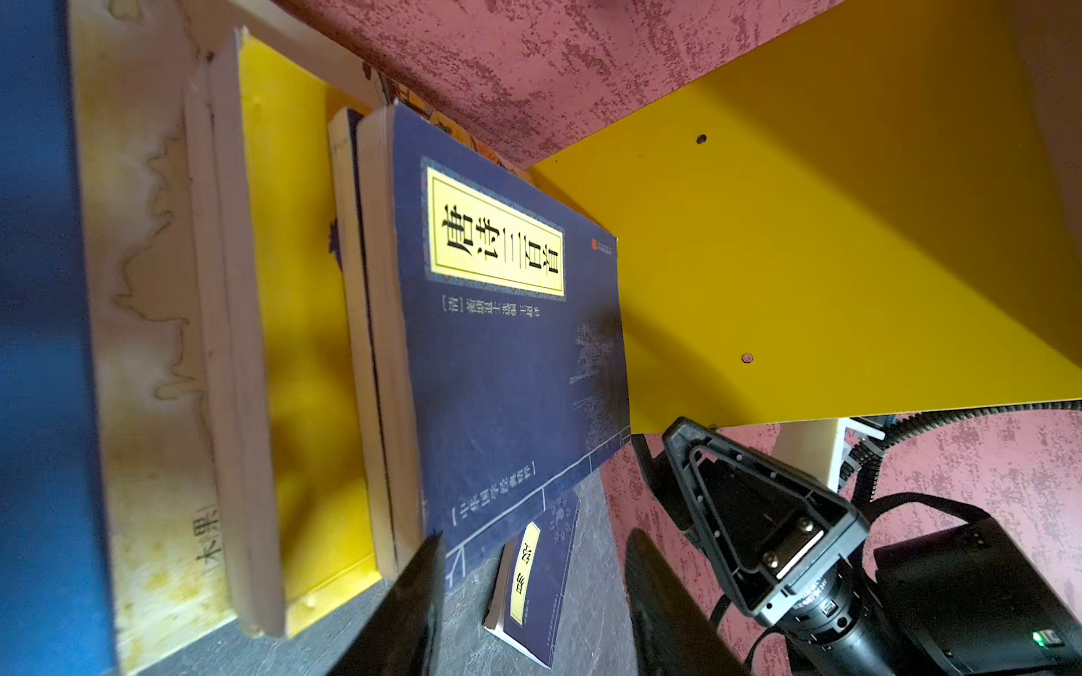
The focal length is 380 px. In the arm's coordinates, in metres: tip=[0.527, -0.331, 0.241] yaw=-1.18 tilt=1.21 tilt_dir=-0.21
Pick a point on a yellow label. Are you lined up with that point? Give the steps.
Yellow label: pixel (490, 245)
Where the gripper would land if lowered vertically: (350, 545)
Offset right in the image ~ 0.002 m
Offset up in the image ~ 0.097 m
Image right, in the arm's axes = (cos(yaw), sin(yaw)) = (cos(-1.18), sin(-1.18)) = (0.381, -0.925)
Image up, in the arm's axes = (-sin(yaw), cos(yaw)) = (0.925, 0.381)
Move = offset right * image right + offset up * image up = 0.002 * (0.381, -0.925) + 0.097 * (0.925, 0.381) = (0.090, 0.035) m
New position = tip + move = (0.527, -0.331) + (0.090, 0.035) = (0.617, -0.296) m
Distance to move = sqrt(0.090**2 + 0.035**2) = 0.097 m
Lined up (within 0.02 m)? 0.097 >= 0.02, so no
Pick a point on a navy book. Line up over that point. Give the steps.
Navy book: pixel (486, 332)
Where the gripper would land if lowered vertically: (350, 545)
Offset right in the image ~ 0.007 m
Offset up in the image ~ 0.066 m
Image right, in the arm's axes = (cos(yaw), sin(yaw)) = (cos(-1.18), sin(-1.18)) = (0.381, -0.925)
Image up, in the arm's axes = (-sin(yaw), cos(yaw)) = (0.925, 0.381)
Move = offset right * image right + offset up * image up = 0.007 * (0.381, -0.925) + 0.066 * (0.925, 0.381) = (0.064, 0.019) m
New position = tip + move = (0.527, -0.331) + (0.064, 0.019) = (0.591, -0.312) m
Distance to move = sqrt(0.064**2 + 0.019**2) = 0.067 m
Already lined up (within 0.02 m)? 0.067 >= 0.02, so no
